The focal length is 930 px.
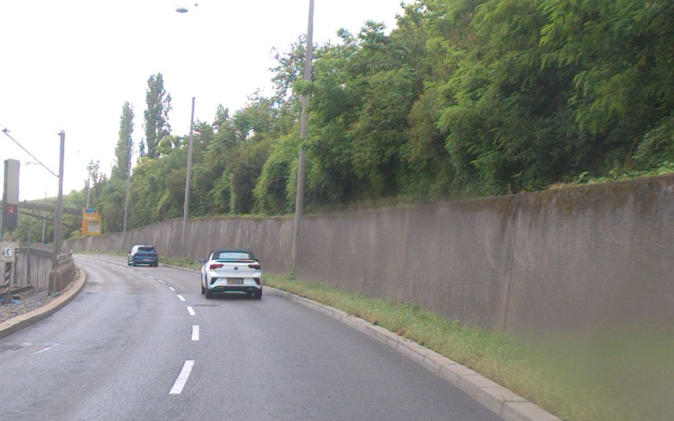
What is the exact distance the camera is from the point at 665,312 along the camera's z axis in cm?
913

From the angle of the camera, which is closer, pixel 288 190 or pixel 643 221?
pixel 643 221

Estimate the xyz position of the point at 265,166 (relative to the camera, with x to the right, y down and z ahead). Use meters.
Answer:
(-3.50, -2.04, 45.65)

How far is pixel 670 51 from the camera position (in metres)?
12.9

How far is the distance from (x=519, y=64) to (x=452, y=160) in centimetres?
615

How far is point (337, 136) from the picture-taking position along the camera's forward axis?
34017mm

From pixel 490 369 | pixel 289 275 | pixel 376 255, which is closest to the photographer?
pixel 490 369

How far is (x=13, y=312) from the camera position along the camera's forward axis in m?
20.5

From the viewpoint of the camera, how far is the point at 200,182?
68426mm

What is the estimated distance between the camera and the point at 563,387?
8548 millimetres

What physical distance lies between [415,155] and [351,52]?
9.06 metres

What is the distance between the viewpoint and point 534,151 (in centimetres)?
1760

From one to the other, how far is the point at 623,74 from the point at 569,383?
19.8 ft

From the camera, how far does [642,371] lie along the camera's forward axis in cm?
898

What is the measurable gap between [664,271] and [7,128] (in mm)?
31996

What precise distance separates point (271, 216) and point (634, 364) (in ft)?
125

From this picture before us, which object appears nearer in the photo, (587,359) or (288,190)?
(587,359)

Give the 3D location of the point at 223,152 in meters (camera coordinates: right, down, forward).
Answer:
(-8.37, -4.12, 68.97)

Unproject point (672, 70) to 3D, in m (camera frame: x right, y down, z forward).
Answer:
(4.37, -1.74, 12.37)

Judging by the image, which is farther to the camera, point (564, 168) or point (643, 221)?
point (564, 168)

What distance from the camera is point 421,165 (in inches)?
1056

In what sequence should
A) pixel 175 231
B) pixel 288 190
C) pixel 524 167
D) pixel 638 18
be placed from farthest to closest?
pixel 175 231
pixel 288 190
pixel 524 167
pixel 638 18

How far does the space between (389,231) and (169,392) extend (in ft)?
46.8
